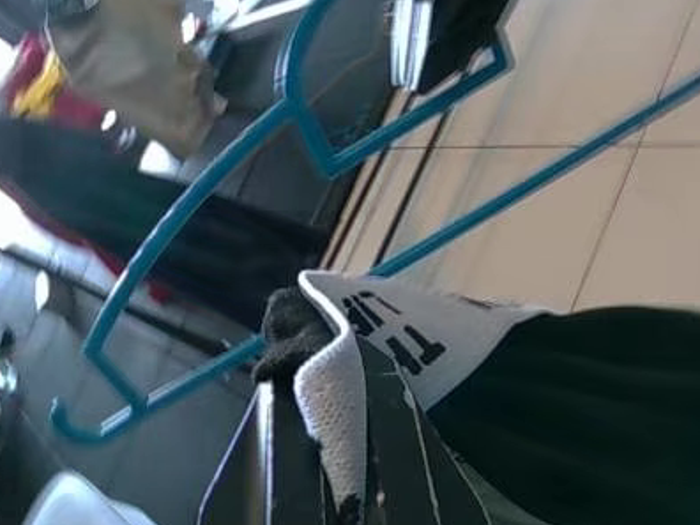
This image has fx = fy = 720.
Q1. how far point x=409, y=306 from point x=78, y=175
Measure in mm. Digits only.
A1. 861

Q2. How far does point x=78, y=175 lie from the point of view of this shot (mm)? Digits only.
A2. 896

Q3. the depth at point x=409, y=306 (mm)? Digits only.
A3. 124

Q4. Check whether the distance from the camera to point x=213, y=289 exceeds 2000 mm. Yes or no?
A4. No

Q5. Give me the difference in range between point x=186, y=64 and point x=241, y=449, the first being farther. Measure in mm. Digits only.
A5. 969

